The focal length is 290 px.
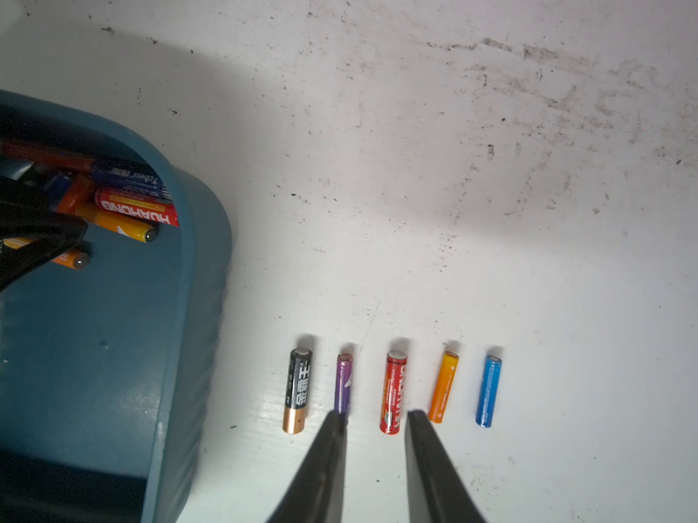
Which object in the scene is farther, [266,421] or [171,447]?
[266,421]

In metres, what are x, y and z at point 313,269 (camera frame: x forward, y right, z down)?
(0.191, -0.022, 0.005)

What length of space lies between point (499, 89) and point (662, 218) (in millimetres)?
135

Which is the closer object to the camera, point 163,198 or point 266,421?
point 163,198

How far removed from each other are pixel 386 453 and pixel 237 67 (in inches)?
9.84

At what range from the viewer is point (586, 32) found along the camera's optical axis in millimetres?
174

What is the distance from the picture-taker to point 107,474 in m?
0.204

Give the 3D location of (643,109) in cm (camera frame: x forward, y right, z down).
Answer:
(17.6, 19.1, -9.2)

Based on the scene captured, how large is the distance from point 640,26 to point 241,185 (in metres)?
0.270

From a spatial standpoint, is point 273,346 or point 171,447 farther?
point 273,346

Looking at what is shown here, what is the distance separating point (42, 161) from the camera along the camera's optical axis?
17.6 centimetres

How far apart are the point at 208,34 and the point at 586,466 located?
1.193 ft

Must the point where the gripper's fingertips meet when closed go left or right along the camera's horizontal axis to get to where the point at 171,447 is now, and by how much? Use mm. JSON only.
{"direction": "left", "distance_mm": 89}

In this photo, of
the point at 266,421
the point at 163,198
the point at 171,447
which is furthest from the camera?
the point at 266,421

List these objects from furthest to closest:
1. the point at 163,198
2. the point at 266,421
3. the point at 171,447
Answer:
the point at 266,421
the point at 163,198
the point at 171,447

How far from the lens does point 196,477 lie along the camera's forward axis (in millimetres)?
205

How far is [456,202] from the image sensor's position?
0.606 ft

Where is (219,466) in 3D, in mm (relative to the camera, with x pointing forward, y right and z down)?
(204, -86, 128)

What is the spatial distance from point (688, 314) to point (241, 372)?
30.4cm

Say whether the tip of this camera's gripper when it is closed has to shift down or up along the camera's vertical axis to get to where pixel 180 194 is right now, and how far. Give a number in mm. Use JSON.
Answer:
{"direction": "up", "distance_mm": 76}

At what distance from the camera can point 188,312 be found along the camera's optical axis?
13.2 cm

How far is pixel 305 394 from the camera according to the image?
186 millimetres

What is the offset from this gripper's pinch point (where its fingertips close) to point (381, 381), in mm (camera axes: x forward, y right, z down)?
(100, 15, 24)

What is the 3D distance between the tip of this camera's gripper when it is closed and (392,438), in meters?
0.122

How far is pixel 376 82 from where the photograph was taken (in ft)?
0.593

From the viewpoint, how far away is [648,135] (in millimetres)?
177

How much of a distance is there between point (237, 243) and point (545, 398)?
22.7cm
